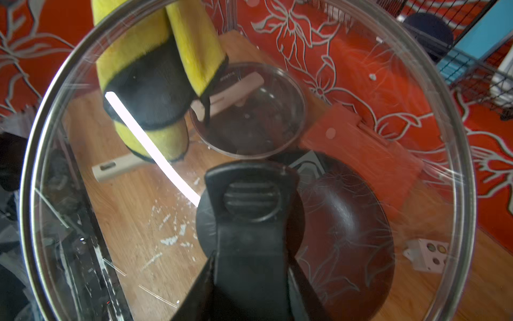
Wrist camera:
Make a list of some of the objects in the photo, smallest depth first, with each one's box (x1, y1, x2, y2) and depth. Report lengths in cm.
1. white power strip: [403, 239, 449, 273]; 37.6 cm
2. red cutting board: [300, 104, 423, 219]; 44.1 cm

